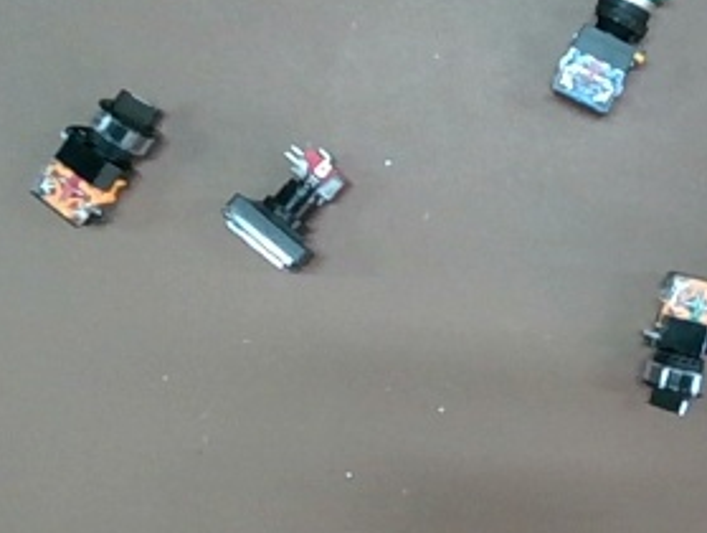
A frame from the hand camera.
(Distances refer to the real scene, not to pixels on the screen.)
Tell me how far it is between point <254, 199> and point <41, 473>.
21.1 cm
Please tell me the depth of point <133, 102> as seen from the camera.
56.7 cm
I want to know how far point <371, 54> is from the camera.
56.5 cm
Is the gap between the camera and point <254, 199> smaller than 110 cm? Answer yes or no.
yes
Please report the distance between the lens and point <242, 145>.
58.2 cm
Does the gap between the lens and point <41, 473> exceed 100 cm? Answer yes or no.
no
